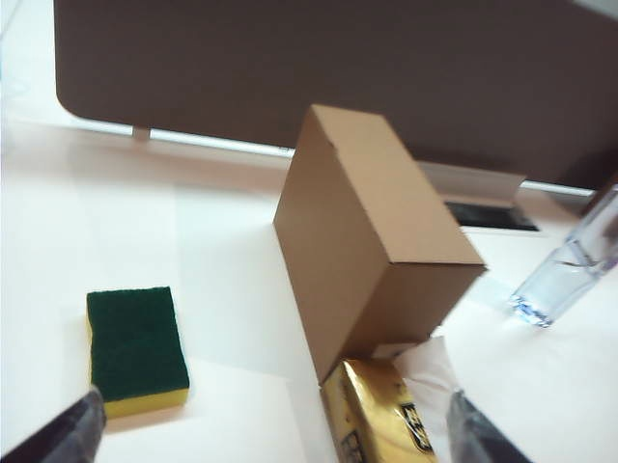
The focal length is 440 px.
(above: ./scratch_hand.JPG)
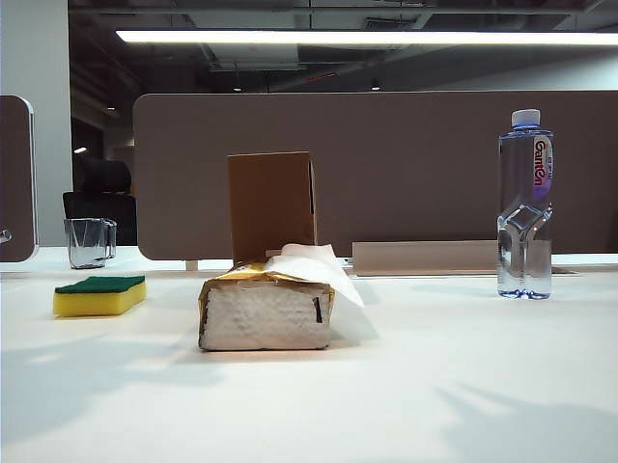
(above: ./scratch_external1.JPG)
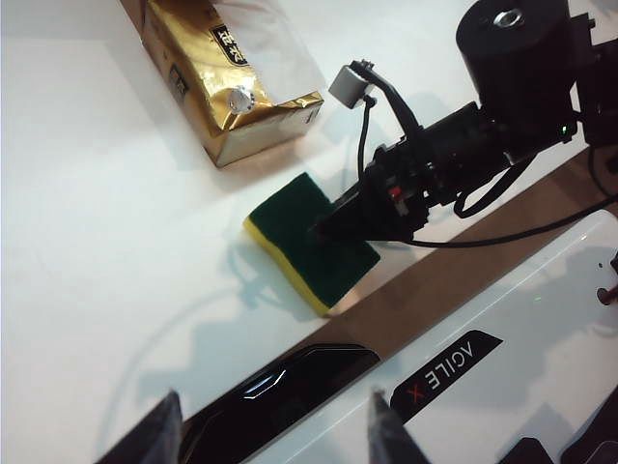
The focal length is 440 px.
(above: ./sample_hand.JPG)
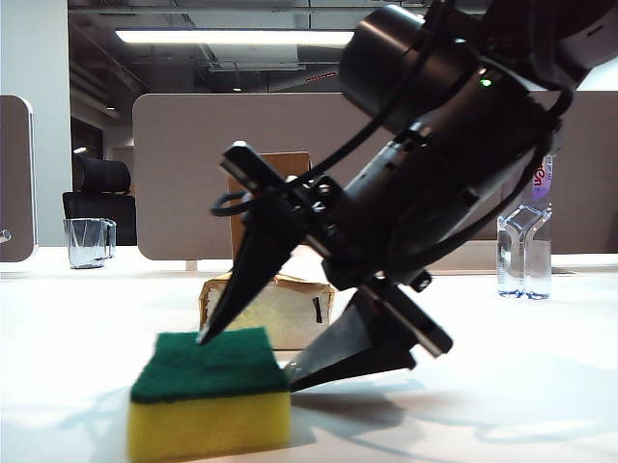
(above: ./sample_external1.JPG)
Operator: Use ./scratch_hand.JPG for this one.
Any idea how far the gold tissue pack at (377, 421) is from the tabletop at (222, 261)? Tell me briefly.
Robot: Approximately 244 mm.
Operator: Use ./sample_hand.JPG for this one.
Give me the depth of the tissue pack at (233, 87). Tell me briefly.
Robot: The tissue pack at (233, 87) sits about 348 mm away.
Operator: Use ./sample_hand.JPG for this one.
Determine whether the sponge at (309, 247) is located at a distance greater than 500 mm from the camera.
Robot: no
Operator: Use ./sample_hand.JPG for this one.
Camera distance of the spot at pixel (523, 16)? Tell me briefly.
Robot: Looks like 249 mm.
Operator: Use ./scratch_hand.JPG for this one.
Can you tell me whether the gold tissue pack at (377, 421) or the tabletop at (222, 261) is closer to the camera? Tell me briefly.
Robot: the gold tissue pack
